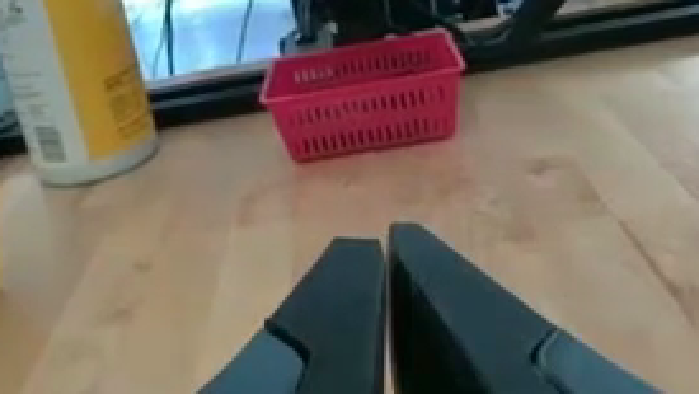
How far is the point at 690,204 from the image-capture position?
48.3 cm

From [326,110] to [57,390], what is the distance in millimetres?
281

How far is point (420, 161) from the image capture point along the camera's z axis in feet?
1.98

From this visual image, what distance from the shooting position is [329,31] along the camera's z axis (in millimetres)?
801

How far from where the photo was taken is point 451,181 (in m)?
0.56

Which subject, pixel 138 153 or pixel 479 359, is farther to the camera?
pixel 138 153

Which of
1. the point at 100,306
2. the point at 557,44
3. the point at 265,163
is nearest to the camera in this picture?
the point at 100,306

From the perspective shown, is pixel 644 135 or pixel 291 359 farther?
pixel 644 135

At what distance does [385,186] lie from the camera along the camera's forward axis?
22.59 inches

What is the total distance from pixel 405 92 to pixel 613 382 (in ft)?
1.80

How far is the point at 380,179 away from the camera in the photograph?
58.7 cm

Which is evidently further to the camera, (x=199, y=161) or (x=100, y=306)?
(x=199, y=161)

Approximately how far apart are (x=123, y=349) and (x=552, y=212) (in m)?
0.26

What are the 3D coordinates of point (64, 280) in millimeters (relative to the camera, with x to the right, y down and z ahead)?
(-187, 54, 538)

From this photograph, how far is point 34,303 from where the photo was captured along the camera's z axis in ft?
1.69

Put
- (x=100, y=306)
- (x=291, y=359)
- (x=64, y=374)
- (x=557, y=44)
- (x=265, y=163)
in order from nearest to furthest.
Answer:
(x=291, y=359), (x=64, y=374), (x=100, y=306), (x=265, y=163), (x=557, y=44)

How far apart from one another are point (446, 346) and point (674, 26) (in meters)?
0.74

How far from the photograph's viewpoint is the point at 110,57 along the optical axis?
0.66 metres

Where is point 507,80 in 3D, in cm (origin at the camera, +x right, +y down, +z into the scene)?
(13.6, -10.4, 72.4)

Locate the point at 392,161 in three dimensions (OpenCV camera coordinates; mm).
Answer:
(30, -27, 610)

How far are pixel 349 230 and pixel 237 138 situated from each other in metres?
0.22

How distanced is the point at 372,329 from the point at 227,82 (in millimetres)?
741

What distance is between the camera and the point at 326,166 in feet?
2.04
